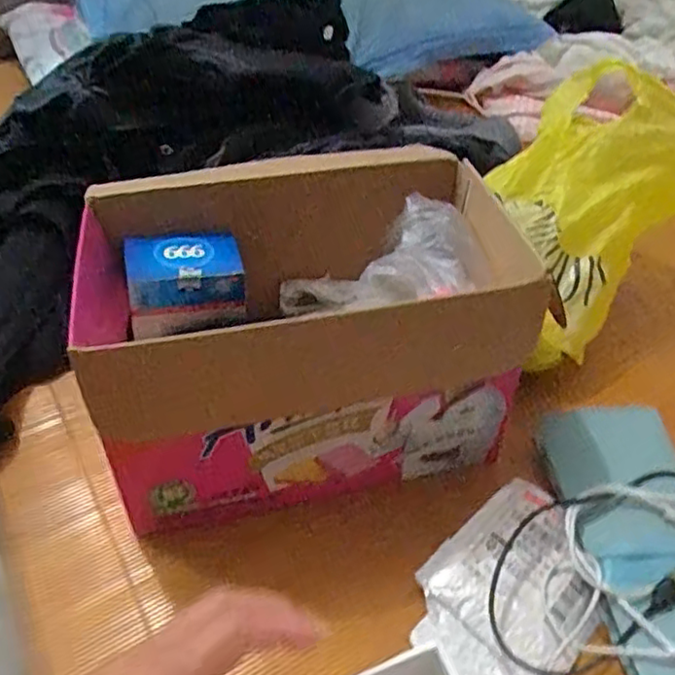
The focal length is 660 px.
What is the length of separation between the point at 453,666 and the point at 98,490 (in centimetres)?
29.2

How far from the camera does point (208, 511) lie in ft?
1.577

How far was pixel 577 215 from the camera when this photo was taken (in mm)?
562

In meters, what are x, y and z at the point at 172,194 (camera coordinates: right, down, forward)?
(-0.123, -0.107, 0.491)

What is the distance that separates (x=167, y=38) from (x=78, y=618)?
1.935ft

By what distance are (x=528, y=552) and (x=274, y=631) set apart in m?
0.217

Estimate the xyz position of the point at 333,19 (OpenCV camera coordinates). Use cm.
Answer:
(-0.5, -36.9, 76.5)

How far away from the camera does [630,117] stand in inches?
22.21

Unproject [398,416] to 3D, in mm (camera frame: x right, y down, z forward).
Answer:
(43, 56, 463)

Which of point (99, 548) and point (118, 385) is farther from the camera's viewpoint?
point (99, 548)

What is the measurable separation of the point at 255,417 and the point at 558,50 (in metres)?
0.825

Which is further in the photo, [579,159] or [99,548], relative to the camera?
[579,159]

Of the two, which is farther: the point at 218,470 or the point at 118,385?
the point at 218,470

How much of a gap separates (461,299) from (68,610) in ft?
1.085

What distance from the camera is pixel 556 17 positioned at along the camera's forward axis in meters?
1.215

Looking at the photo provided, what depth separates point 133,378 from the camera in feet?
1.226

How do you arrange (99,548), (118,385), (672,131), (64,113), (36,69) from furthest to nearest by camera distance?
(36,69) > (64,113) > (672,131) > (99,548) > (118,385)

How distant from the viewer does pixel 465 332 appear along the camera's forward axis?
41.2cm

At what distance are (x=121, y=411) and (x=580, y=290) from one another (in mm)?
384

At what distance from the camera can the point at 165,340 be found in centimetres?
35.7

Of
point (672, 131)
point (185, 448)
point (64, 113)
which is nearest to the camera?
point (185, 448)

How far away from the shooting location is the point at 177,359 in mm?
369

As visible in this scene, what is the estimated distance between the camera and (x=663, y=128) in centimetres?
56.8
